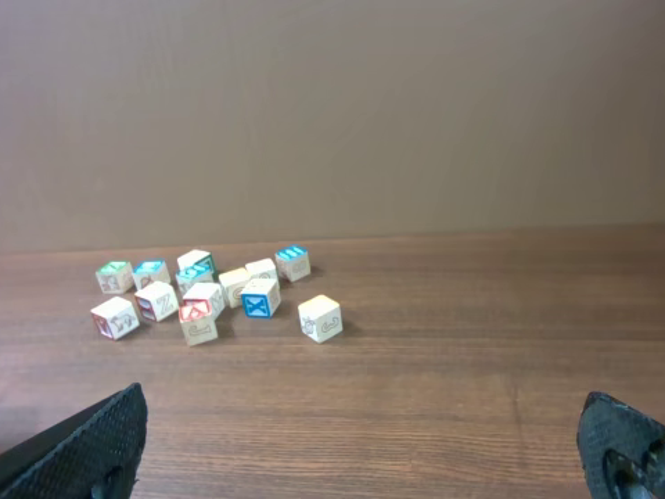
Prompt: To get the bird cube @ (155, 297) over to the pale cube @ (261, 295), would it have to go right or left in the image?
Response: right

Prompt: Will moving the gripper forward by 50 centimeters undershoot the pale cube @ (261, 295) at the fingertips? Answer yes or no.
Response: no

